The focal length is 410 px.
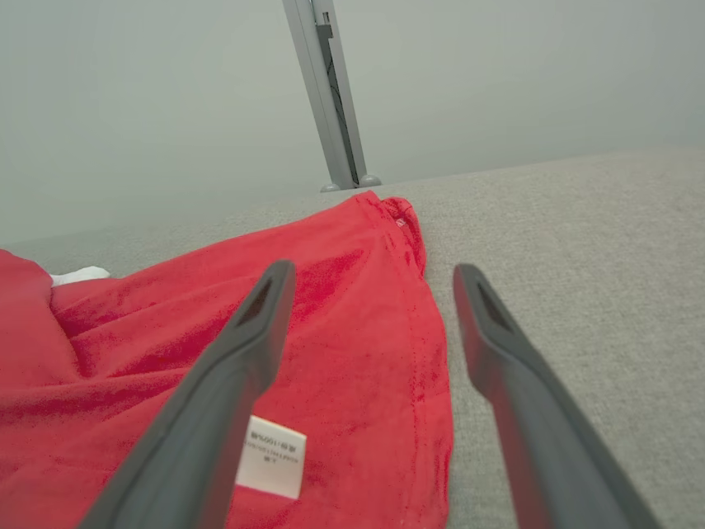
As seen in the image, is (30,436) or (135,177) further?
(135,177)

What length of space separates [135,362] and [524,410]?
0.669 feet

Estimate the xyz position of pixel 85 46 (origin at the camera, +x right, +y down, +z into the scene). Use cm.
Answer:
(-40.6, -33.1, 61.0)

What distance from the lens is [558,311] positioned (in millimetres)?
204

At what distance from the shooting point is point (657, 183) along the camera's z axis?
28.7 cm

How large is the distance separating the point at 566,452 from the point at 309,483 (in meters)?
0.121

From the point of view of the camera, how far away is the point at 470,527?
0.456ft

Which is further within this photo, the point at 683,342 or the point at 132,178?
the point at 132,178

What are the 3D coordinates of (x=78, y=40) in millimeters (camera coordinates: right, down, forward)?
(-414, -339, 605)

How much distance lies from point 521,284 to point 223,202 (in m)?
0.629

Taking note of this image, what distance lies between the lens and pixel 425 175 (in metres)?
0.678

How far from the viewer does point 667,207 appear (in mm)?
258

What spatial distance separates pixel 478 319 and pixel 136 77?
2.362 ft

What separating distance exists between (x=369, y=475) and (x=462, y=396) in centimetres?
5.3

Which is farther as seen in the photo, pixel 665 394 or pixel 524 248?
pixel 524 248

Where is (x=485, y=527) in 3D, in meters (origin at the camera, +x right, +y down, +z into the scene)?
(0.046, 0.092, 0.138)

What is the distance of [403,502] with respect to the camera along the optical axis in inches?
5.61

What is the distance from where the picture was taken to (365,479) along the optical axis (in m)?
0.152

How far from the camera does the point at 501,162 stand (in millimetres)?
642

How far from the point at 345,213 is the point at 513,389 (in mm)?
243

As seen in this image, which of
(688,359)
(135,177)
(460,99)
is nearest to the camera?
(688,359)

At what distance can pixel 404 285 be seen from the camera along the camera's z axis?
0.223 metres

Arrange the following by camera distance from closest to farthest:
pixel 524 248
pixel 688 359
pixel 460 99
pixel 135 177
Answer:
pixel 688 359 → pixel 524 248 → pixel 460 99 → pixel 135 177
